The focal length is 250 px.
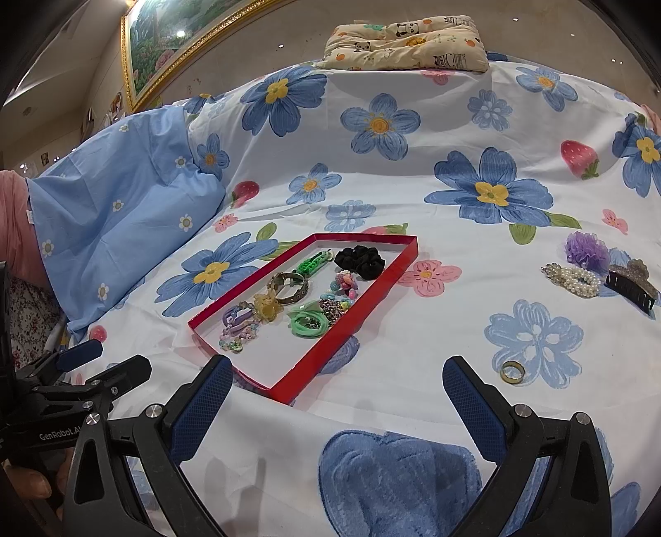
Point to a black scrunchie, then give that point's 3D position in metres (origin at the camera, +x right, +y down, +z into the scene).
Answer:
(359, 258), at (0.032, -0.033, 0.339)

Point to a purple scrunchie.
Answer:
[586,247]

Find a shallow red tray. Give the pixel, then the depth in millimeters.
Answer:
[406, 258], 315 millimeters

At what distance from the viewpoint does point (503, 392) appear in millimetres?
149

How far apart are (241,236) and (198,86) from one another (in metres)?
0.874

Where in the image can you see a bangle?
(291,285)

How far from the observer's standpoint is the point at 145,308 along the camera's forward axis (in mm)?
391

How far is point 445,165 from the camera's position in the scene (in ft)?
1.523

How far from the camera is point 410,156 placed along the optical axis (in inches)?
19.01

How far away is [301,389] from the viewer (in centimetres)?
19.9

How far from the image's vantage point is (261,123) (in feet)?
1.808

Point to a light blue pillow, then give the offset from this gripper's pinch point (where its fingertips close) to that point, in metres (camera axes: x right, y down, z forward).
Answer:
(124,214), offset (-0.635, -0.244, 0.418)

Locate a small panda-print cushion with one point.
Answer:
[405, 43]

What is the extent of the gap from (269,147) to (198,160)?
0.317 metres

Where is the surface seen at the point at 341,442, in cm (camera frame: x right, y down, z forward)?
(0.4, 8.9, 12.3)

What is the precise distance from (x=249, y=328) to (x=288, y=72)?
0.635 metres

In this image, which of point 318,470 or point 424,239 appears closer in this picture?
point 318,470

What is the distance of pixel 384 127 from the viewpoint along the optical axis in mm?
474

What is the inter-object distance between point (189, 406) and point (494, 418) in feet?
0.333

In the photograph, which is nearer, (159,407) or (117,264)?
(159,407)

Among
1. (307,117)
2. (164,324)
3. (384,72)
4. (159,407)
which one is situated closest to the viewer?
(159,407)

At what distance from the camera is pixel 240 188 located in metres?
0.677

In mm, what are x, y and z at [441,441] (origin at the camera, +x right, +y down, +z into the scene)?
(67, 100, 129)
